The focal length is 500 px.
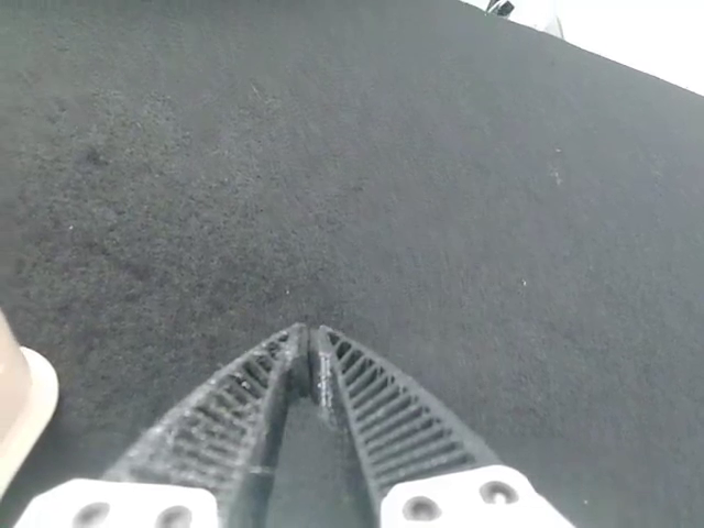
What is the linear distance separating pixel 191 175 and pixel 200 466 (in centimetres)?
14.4

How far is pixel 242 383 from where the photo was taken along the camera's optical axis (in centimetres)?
10.9

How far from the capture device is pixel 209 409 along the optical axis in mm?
99

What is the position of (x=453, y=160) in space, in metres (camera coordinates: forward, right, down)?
(0.246, 0.053, -0.048)

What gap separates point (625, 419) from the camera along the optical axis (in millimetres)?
195

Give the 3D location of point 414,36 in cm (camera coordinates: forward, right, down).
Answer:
(29.4, 4.0, -12.9)

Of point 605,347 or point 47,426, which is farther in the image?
point 605,347

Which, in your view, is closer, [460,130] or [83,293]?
[83,293]

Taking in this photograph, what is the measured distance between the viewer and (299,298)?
0.616 feet

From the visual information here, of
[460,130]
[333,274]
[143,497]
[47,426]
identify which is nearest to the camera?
[143,497]

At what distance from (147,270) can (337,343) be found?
0.088 meters

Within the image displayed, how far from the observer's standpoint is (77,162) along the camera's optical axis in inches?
7.74

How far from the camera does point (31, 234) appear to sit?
177mm

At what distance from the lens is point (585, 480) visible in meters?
0.179

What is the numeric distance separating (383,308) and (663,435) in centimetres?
12.1

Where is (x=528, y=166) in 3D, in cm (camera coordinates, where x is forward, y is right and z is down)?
(25.7, 9.4, -4.6)

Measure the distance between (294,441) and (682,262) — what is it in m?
0.212

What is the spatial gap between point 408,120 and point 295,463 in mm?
171

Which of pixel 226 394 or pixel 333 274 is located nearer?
pixel 226 394

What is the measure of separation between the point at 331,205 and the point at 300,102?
0.061 metres

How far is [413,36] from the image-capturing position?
29.4cm

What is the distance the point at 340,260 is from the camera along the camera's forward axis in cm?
20.1

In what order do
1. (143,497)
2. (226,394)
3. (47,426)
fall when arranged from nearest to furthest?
(143,497) → (226,394) → (47,426)
